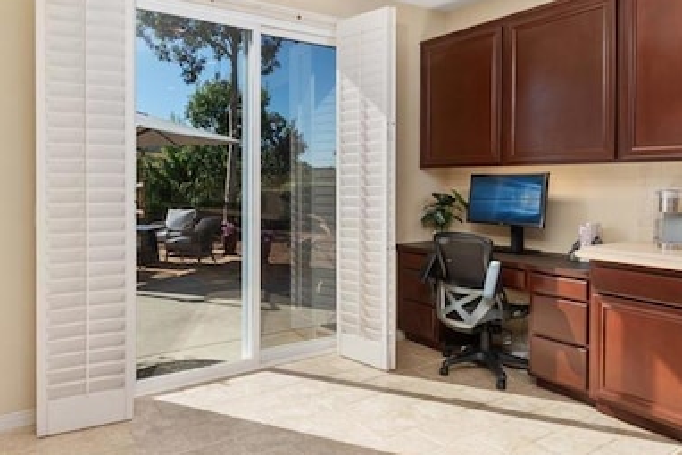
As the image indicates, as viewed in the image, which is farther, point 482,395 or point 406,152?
point 406,152

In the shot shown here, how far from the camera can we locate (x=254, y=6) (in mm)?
3485

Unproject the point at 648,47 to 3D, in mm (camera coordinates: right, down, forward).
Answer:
(1694, -1003, 3050)

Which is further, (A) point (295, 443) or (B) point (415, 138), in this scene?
(B) point (415, 138)

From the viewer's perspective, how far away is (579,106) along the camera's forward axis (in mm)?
3384

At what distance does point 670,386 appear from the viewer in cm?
281

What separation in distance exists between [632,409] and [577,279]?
28.5 inches

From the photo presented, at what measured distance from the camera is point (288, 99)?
3.84 metres

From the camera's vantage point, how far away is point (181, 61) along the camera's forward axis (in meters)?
3.30

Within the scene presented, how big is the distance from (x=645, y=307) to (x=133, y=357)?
272cm

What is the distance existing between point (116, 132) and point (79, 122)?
189 millimetres

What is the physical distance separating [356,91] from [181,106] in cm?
128

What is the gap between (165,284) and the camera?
3378mm

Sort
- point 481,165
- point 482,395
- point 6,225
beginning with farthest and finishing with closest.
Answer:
point 481,165 → point 482,395 → point 6,225

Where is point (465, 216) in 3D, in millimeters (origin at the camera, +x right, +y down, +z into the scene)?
(993, -94, 4415)

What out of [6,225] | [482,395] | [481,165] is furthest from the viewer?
[481,165]

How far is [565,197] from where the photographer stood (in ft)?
12.8

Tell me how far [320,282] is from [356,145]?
3.54ft

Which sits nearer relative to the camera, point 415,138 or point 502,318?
point 502,318

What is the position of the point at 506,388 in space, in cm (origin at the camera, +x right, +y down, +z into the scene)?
(102, 100, 346)

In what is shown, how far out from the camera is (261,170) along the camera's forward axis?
3675 millimetres

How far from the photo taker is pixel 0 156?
2.63 meters

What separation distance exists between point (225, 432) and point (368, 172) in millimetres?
1944
